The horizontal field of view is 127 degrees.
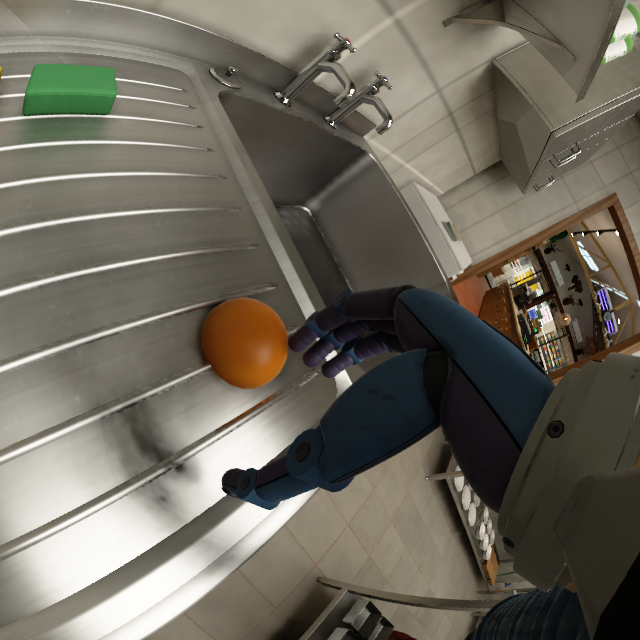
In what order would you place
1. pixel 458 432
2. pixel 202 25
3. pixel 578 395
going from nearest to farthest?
pixel 578 395 < pixel 458 432 < pixel 202 25

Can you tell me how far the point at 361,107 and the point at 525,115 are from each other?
569 millimetres

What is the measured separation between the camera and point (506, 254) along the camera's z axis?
5.790 ft

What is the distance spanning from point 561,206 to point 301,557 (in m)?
2.627

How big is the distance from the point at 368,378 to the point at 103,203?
0.224 meters

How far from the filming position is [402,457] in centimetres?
182.3

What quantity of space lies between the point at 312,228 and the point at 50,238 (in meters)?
0.817

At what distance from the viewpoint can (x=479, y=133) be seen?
41.95 inches

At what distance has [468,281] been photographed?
6.394 metres

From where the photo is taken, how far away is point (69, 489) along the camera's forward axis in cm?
9.4

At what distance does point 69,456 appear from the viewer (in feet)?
0.336

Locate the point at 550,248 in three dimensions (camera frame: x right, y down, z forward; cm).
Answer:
(857.1, -265.9, 816.3)

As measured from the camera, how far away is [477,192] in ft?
5.817

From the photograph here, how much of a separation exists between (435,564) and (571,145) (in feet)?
9.180

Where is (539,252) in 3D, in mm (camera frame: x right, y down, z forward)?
(8306, -2554, 8570)

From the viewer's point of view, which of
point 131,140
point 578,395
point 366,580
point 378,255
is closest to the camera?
point 578,395

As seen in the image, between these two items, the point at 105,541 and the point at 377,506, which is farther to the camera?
the point at 377,506

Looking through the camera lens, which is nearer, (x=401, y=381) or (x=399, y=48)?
(x=401, y=381)

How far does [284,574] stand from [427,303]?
1387 mm

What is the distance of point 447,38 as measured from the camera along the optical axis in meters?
0.428

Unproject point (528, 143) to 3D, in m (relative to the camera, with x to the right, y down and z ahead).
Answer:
(0.813, -0.688, 0.774)

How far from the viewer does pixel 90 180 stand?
0.525 feet

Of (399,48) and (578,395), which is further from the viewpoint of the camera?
(399,48)
